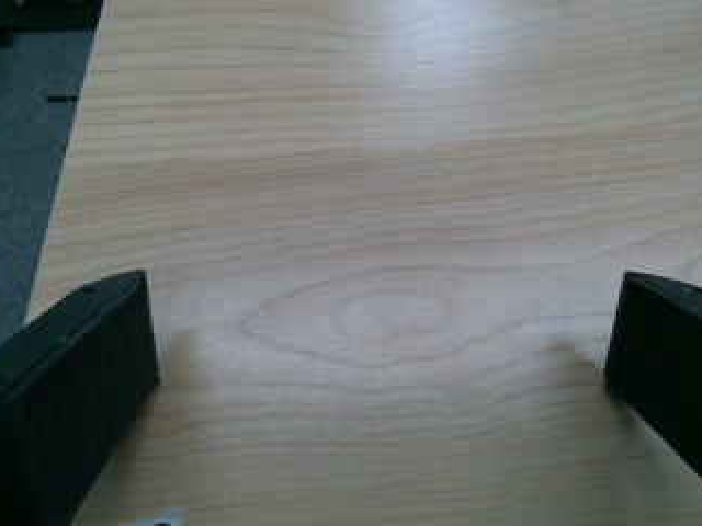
Measured from the camera, pixel 75,318 is 2.7 in away.
From the lens, pixel 437,222 is about 4.5 in away.
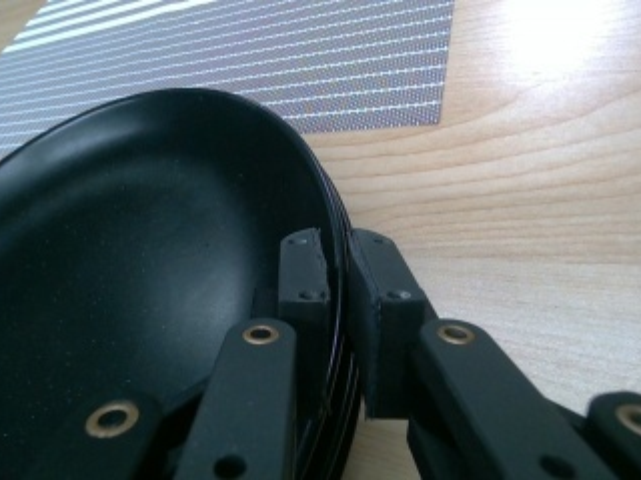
Measured from the camera, pixel 591,305 is 5.3 in away.
From the lens, pixel 625,327 is about 5.1 in away.
